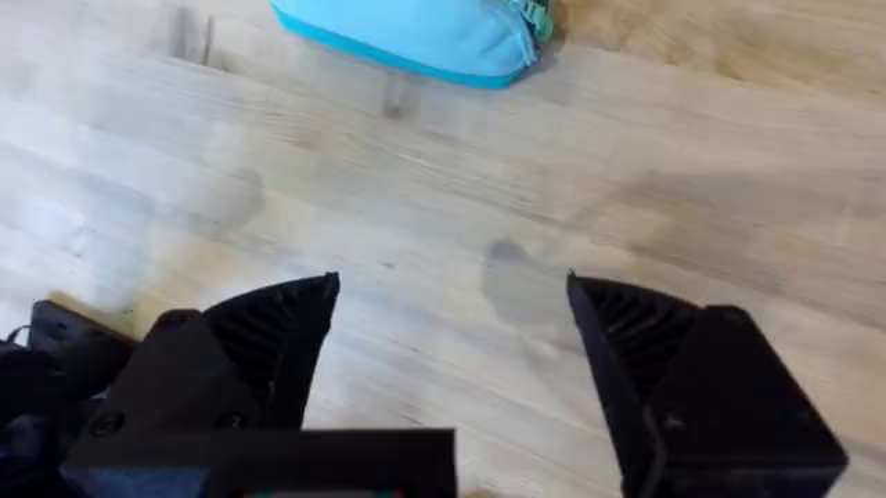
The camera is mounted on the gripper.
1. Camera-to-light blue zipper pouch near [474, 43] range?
It's about 34.4 centimeters away.
